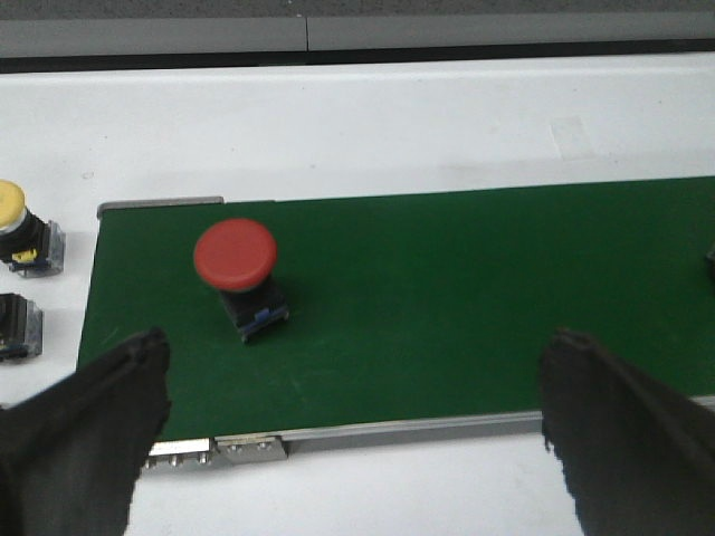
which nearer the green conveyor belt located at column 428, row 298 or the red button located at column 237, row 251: the red button
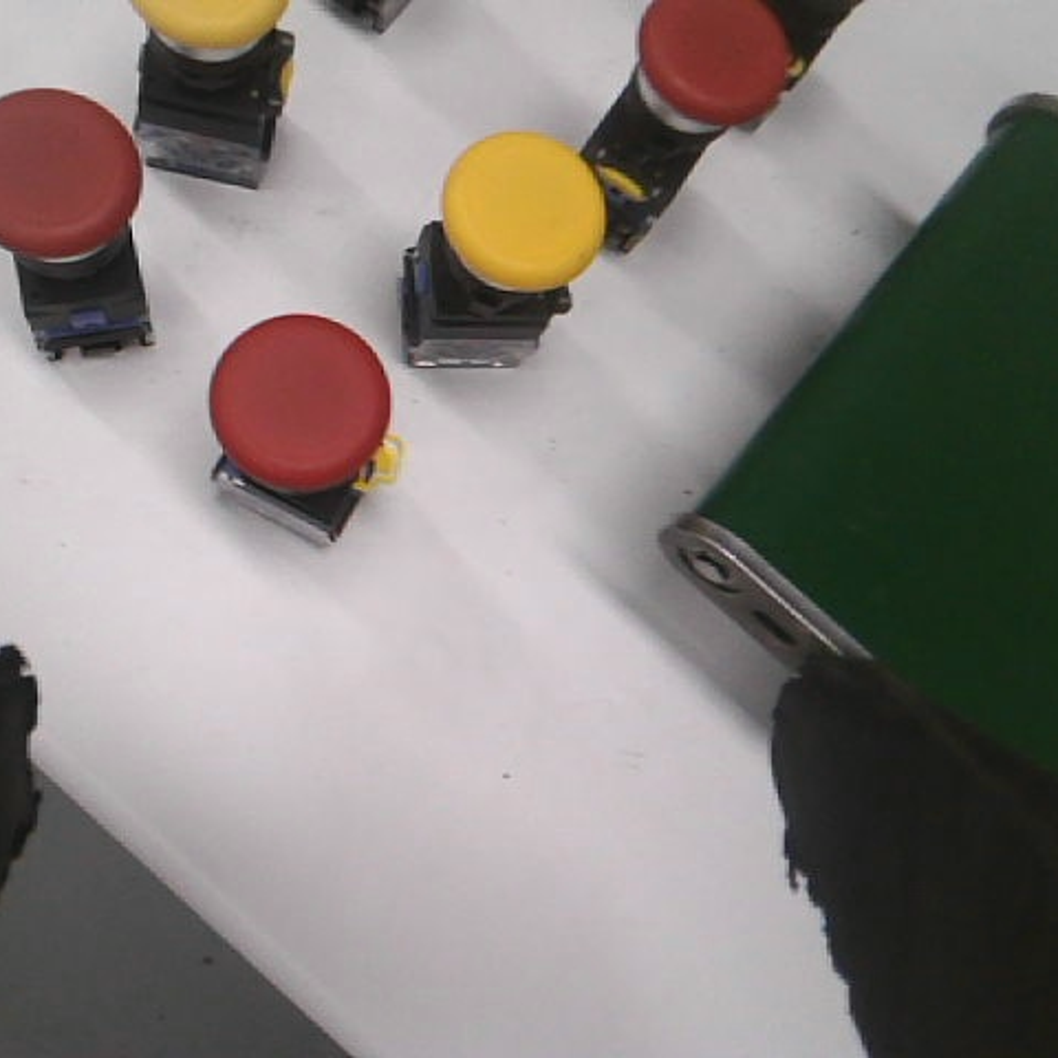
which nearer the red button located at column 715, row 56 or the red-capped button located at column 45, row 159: the red-capped button
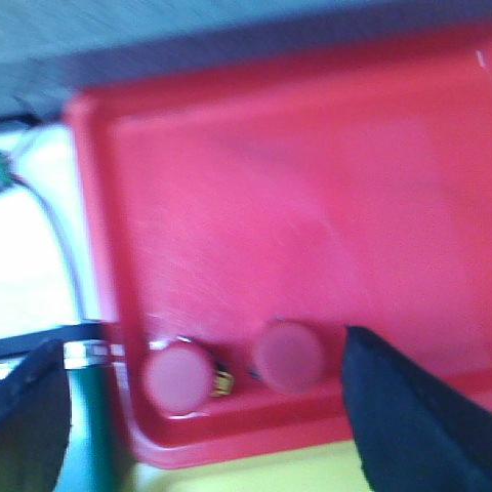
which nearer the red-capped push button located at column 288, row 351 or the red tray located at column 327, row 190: the red-capped push button
